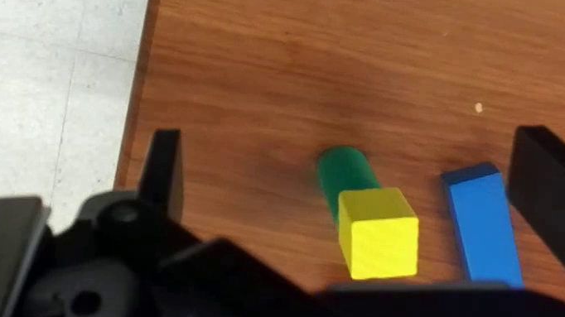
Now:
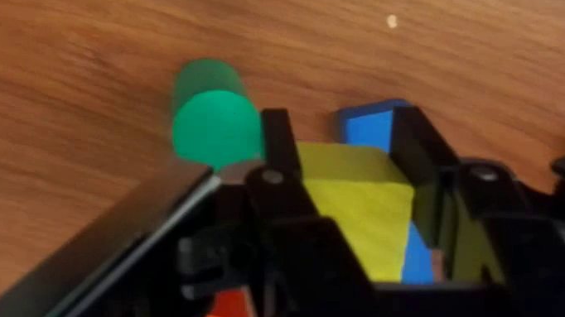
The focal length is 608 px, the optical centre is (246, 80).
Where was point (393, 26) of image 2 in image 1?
[479, 111]
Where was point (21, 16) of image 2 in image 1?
[206, 130]
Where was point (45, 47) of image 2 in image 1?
[223, 149]
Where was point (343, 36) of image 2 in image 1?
[440, 122]
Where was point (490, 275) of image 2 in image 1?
on the gripper
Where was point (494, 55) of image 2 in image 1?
[561, 124]
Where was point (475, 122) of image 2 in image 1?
hidden
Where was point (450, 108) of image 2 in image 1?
hidden
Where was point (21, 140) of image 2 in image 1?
[210, 213]
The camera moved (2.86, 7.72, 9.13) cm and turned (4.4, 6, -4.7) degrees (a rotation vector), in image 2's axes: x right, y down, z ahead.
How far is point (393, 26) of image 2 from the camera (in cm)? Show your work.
Match in image 1: (479, 111)
Lens distortion: small
With the camera's turn undone = (479, 111) rotated by (-4.4, -6, 4.7) degrees = (405, 172)
Parallax in y = 172 - 26 = 146 px
Pixels from centre = 172 - 80 = 92 px
Depth = (focal length · move down - pixels from centre · move ahead) / parallax = (608 · 7.72 - 92 · 9.13) / 146 = (4693.76 - 839.96) / 146 = 3853.8 / 146 = 26.4 cm
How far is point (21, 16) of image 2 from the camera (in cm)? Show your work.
Match in image 1: (206, 130)
Lens distortion: small
With the camera's turn undone = (206, 130) rotated by (-4.4, -6, 4.7) degrees = (135, 172)
Parallax in y = 172 - 16 = 156 px
Pixels from centre = 172 - 80 = 92 px
Depth = (focal length · move down - pixels from centre · move ahead) / parallax = (608 · 7.72 - 92 · 9.13) / 156 = (4693.76 - 839.96) / 156 = 3853.8 / 156 = 24.7 cm
